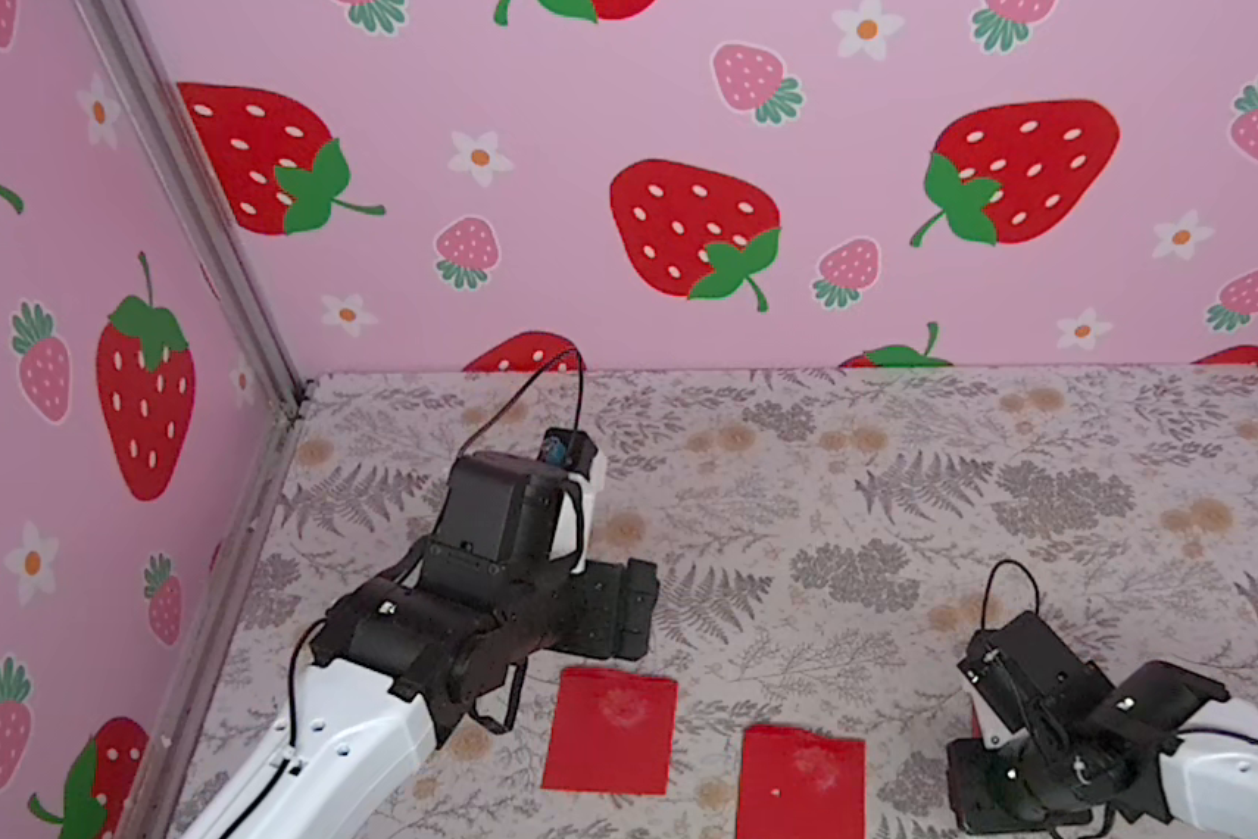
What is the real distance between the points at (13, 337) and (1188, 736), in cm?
86.7
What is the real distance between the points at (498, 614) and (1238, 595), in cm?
77.7
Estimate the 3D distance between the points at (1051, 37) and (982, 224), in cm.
20.5
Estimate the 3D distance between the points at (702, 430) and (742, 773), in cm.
40.8
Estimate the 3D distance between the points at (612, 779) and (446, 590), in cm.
40.5
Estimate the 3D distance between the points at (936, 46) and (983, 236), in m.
0.22
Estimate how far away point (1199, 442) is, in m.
1.19
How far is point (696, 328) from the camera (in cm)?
121.9
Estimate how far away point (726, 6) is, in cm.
94.6
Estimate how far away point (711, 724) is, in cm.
96.6
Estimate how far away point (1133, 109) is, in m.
1.01
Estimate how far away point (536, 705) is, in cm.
98.0
